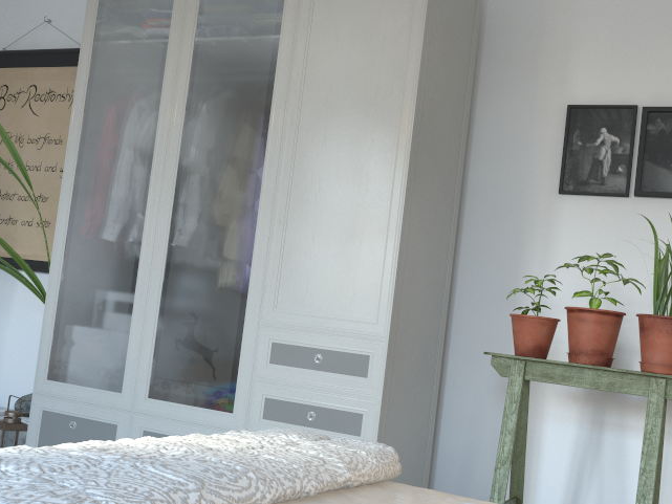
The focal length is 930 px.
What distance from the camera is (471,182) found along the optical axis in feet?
12.3

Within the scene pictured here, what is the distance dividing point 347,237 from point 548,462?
1181mm

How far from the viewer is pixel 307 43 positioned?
10.7 ft

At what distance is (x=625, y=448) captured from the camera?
3406mm

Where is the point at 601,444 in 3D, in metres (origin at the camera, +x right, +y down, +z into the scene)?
(0.96, 0.70, 3.44)

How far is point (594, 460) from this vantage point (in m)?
3.44

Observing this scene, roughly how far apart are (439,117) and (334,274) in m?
0.70

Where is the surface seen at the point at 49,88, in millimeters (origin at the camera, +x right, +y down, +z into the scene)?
(-1448, -828, 4622)

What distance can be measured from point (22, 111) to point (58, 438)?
1.94 m

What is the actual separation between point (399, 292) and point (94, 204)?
355 centimetres

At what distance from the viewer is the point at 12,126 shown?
185 inches

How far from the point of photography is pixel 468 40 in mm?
3574

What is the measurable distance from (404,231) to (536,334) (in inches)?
21.3

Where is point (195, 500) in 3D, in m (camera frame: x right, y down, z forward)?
(-0.15, 0.27, 0.99)

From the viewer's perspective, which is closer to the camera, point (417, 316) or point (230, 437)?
point (230, 437)

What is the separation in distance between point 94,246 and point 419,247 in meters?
3.41

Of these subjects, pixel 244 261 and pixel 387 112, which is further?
pixel 244 261

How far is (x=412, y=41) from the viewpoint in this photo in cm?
311

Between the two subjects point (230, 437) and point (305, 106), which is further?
point (305, 106)

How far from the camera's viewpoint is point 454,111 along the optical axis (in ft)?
11.4

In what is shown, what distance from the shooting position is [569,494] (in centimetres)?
346

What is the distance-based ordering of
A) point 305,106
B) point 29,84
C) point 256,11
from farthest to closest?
point 256,11
point 29,84
point 305,106

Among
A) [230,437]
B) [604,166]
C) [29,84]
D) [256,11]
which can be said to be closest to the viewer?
[230,437]
